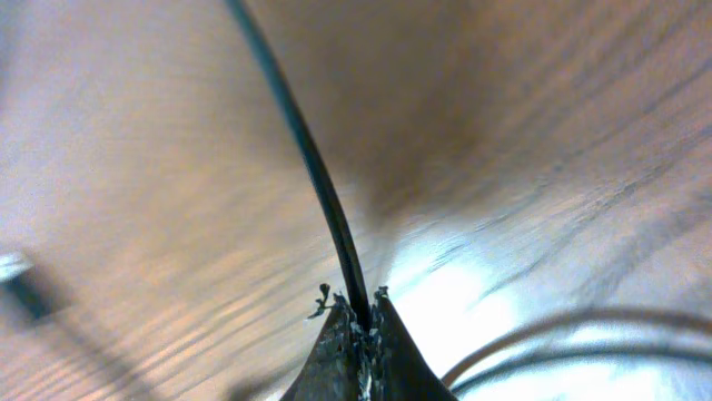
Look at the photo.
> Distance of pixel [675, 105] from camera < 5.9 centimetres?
Nope
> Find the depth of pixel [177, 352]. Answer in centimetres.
The depth is 15.7 centimetres.
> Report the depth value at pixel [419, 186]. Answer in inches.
4.4 inches.
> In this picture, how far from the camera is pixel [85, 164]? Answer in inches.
Close to 5.6 inches.
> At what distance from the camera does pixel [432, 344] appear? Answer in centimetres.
That's 12.4 centimetres.
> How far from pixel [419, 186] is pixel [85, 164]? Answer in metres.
Best guess: 0.132 metres.
